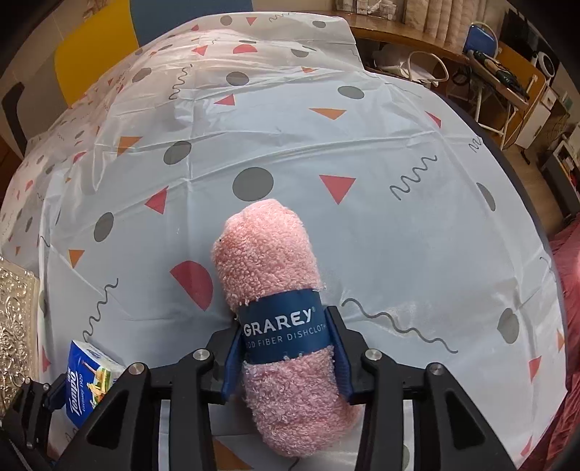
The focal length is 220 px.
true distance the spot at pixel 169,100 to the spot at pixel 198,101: 1.4 in.
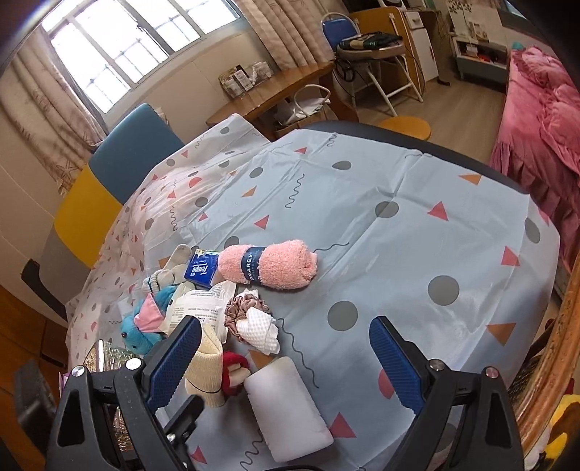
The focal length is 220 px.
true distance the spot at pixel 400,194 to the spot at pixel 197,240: 13.9 in.
